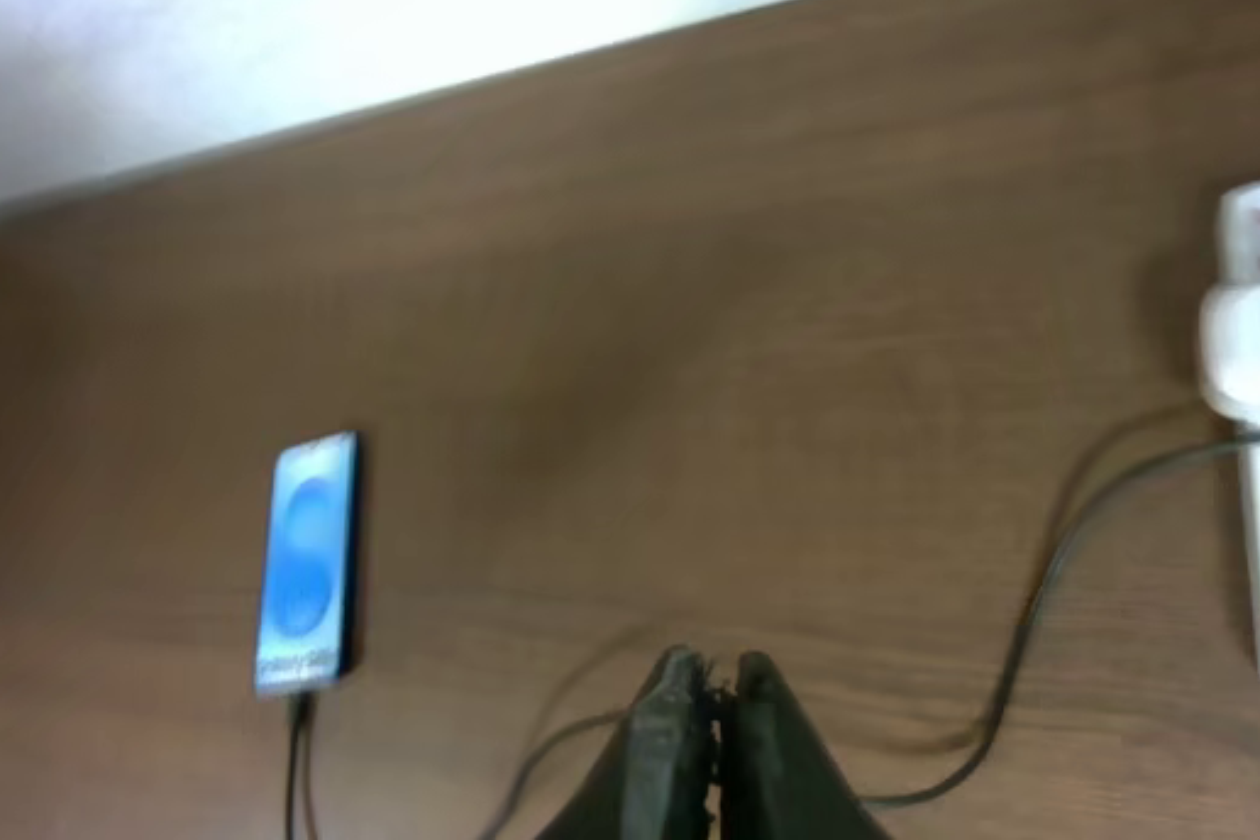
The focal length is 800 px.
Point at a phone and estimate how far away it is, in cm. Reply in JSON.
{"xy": [304, 658], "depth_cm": 48.3}
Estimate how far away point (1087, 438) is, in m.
0.36
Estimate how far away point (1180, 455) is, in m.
0.34
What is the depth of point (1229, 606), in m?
0.32
